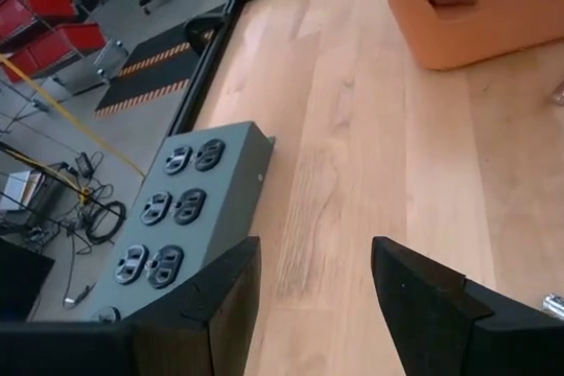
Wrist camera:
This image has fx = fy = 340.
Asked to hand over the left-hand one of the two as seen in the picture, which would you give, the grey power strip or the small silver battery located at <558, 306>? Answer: the grey power strip
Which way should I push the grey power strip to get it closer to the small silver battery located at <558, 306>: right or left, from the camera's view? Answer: right
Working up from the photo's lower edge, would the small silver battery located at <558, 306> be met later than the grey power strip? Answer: no
